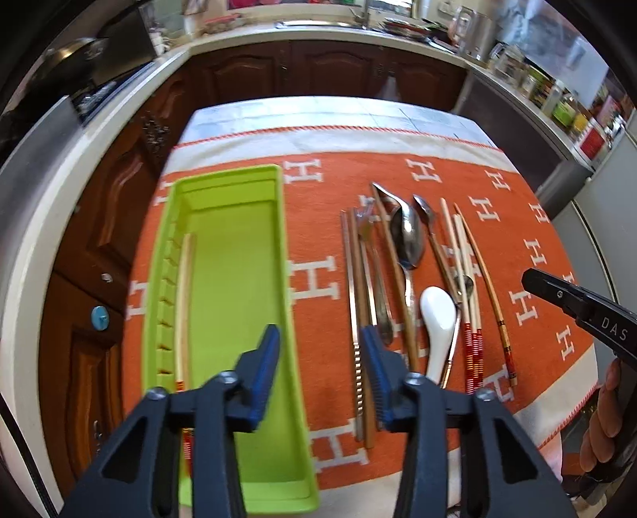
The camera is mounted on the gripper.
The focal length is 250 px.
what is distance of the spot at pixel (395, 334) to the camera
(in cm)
Roughly 20.9 centimetres from the viewpoint.
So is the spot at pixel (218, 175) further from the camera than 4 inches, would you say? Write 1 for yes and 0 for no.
1
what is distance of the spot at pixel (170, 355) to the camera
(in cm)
That's 17.2 centimetres.
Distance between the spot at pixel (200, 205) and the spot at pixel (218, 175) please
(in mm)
45 millimetres or so.
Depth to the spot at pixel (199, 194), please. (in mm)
The spot at pixel (199, 194) sits about 239 millimetres away.
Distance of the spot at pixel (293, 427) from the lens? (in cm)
Estimated at 16.7 centimetres.
